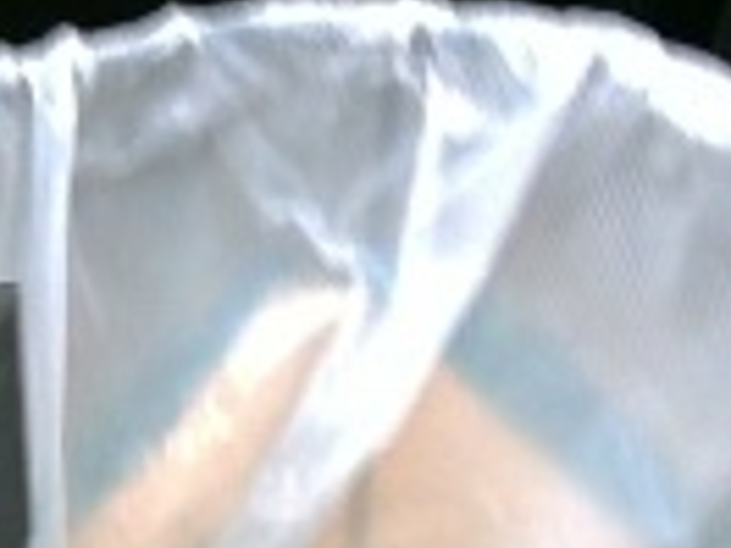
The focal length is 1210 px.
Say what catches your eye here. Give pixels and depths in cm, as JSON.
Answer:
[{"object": "bin", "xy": [390, 451], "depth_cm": 35.7}]

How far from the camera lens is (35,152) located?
0.960ft

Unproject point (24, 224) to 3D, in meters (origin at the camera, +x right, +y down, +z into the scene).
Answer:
(-0.085, -0.012, 0.295)

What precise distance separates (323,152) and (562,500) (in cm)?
12.2

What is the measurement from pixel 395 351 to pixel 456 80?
0.249ft

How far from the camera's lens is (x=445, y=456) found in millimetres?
362

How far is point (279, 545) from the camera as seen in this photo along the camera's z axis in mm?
359

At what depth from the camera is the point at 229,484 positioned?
0.35 m

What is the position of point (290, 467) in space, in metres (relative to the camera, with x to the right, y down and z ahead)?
(-0.022, 0.057, 0.352)

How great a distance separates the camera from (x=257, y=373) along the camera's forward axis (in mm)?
347

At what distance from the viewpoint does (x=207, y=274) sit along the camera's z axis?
1.098ft

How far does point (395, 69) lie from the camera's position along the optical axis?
12.64 inches

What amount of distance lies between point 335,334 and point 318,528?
6.1cm

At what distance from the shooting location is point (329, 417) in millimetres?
348
